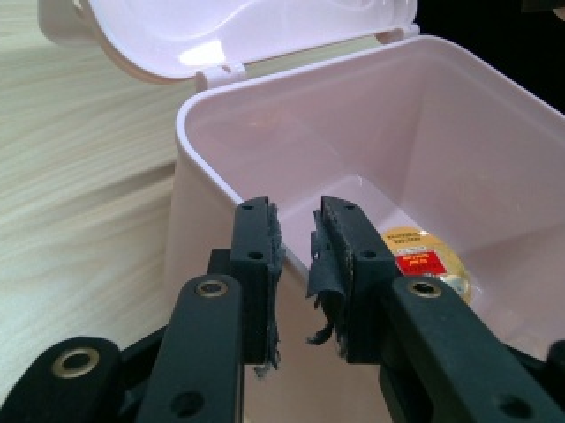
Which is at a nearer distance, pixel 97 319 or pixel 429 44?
pixel 97 319

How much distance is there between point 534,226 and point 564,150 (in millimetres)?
50

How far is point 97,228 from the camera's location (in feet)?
0.766

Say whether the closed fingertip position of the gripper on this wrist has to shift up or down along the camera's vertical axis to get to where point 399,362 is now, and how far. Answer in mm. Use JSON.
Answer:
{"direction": "down", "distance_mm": 21}

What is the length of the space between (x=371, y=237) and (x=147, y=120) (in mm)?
267

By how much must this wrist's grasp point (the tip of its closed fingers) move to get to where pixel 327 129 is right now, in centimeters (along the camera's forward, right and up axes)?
(12.9, 2.4, 5.8)

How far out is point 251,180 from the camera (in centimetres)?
22.1

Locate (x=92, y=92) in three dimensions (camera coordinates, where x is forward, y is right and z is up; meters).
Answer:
(0.307, -0.157, 0.099)

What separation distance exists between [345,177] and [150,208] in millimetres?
153

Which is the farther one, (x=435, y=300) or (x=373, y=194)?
(x=373, y=194)

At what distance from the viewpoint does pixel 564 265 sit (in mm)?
249

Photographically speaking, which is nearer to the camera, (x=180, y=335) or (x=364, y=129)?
(x=180, y=335)

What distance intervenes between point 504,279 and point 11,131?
1.208 ft

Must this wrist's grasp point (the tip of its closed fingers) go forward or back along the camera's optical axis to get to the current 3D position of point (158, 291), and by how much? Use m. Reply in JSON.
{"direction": "forward", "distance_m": 0.108}

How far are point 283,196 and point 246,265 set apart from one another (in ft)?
0.606

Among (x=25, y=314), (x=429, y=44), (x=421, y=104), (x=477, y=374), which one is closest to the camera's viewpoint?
(x=477, y=374)

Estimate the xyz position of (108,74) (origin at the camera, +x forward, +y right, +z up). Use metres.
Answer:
(0.326, -0.153, 0.121)

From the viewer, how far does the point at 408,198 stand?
31.7 cm

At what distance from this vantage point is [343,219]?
0.096 meters

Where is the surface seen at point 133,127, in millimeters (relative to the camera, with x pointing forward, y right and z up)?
(296, -118, 67)

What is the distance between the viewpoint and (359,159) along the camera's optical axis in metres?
0.303

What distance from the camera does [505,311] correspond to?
28.2 centimetres

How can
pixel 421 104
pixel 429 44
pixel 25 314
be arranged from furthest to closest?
1. pixel 421 104
2. pixel 429 44
3. pixel 25 314

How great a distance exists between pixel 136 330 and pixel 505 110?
0.253 m

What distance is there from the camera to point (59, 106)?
0.286 metres

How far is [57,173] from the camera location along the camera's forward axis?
0.816 ft

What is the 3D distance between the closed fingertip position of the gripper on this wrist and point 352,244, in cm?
3.1
